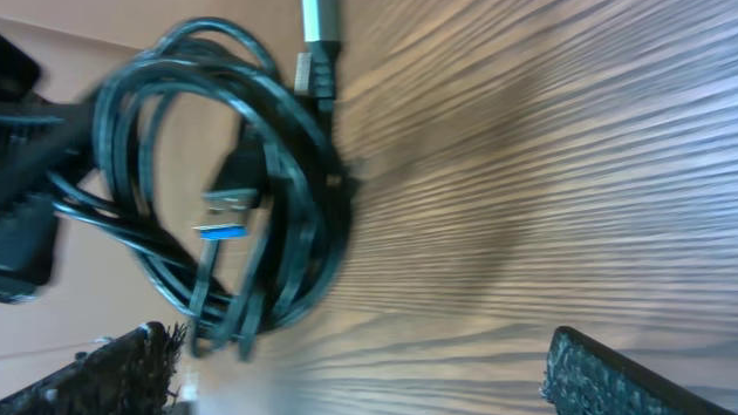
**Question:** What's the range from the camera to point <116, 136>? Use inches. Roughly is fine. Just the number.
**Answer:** 6

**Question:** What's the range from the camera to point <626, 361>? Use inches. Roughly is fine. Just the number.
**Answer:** 3

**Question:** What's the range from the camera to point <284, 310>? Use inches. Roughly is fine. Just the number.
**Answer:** 5

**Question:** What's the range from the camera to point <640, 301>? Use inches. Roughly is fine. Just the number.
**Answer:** 5

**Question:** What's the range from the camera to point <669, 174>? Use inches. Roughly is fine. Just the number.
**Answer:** 5

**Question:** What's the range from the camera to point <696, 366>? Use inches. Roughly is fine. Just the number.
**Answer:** 5

